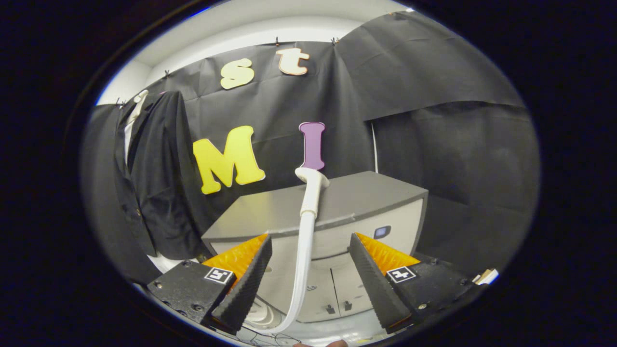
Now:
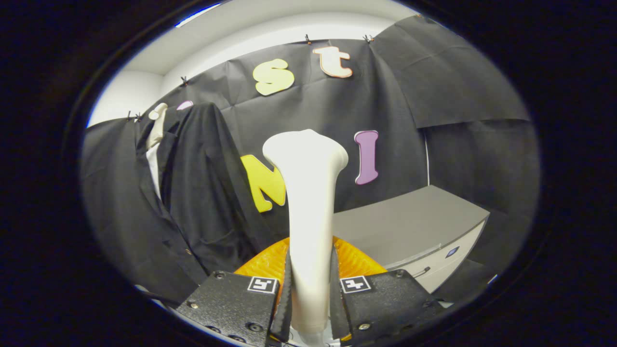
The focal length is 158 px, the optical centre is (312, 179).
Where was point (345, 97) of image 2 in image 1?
[296, 92]
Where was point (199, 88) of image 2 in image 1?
[176, 81]
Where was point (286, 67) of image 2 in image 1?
[250, 66]
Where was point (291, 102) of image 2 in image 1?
[248, 96]
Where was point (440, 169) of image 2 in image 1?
[387, 160]
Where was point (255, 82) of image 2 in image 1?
[221, 77]
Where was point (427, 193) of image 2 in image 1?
[362, 176]
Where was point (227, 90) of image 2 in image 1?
[198, 83]
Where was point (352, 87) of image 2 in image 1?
[303, 84]
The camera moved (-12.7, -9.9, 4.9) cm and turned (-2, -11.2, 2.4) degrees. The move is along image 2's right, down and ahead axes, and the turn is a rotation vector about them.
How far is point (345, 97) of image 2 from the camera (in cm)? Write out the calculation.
Match in image 1: (296, 92)
Lens distortion: too large to triangulate
Estimated depth ~ 64.7 cm
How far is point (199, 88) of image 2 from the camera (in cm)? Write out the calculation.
Match in image 1: (176, 81)
Lens distortion: too large to triangulate
Estimated depth ~ 59.3 cm
